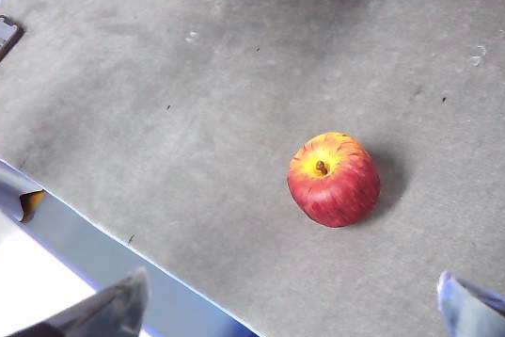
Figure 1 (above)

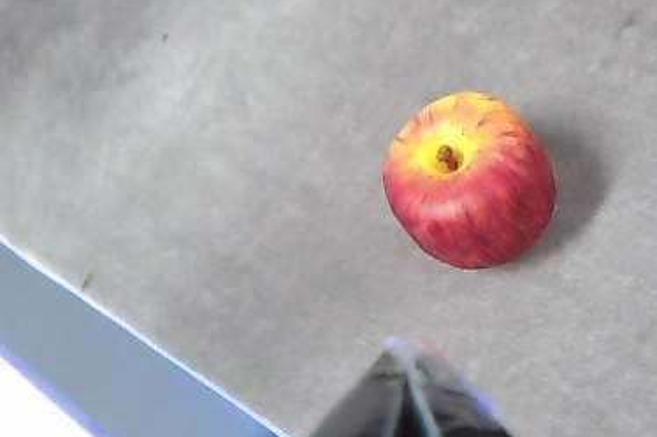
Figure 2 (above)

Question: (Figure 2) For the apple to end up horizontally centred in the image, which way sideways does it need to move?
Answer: left

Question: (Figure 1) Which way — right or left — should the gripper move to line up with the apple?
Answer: right

